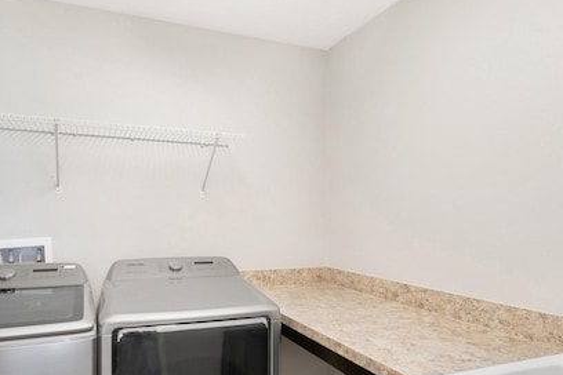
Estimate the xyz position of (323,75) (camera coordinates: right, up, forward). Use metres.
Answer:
(0.28, 0.76, 2.75)

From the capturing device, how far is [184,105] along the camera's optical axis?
2311 millimetres

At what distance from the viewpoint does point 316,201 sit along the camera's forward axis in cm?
267

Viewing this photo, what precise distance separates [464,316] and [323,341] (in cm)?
66

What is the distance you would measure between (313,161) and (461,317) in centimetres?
136

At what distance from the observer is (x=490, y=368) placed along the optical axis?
3.71 ft

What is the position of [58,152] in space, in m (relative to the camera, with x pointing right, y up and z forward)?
(-1.18, 0.18, 1.98)

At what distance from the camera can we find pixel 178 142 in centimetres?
226

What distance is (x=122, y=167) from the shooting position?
83.5 inches

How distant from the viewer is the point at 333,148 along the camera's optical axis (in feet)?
8.70

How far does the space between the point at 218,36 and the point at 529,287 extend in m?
2.08

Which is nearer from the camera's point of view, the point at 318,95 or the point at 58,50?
the point at 58,50

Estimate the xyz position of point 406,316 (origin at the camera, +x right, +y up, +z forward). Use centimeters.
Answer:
(56, -59, 175)

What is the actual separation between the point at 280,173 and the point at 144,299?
1.28 metres

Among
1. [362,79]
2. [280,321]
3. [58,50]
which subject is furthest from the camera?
[362,79]

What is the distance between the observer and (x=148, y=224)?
216 cm

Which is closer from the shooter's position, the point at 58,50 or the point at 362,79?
the point at 58,50

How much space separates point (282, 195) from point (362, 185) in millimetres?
518

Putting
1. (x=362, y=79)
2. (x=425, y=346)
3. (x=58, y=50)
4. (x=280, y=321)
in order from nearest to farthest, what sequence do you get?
1. (x=425, y=346)
2. (x=280, y=321)
3. (x=58, y=50)
4. (x=362, y=79)

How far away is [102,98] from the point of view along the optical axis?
2119mm

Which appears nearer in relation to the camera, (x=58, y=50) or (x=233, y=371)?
(x=233, y=371)

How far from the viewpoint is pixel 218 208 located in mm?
2345

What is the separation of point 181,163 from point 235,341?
3.79 feet
